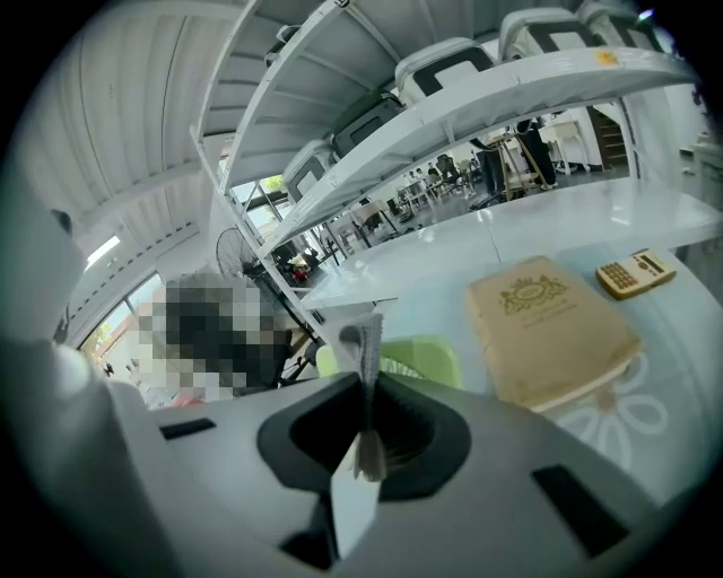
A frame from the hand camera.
Please report the distance between the lens and the thin grey cloth at pixel (367, 338). A rough figure will do. Write numbers in words. ninety-nine millimetres
What depth does the camera see pixel (244, 194) at? A rough figure will do. Write numbers in words. three thousand four hundred thirty-six millimetres
the depth at pixel (355, 159)? A rough figure will do. Write numbers in words. three hundred fifty-two millimetres
